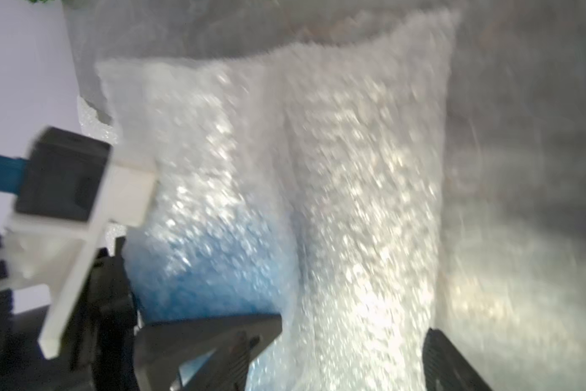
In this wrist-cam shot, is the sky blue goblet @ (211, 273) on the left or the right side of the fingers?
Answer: Left!
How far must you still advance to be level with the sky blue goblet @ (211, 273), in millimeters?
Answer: Around 53 millimeters to go.
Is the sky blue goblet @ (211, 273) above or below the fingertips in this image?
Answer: The sky blue goblet @ (211, 273) appears above the fingertips in the image.
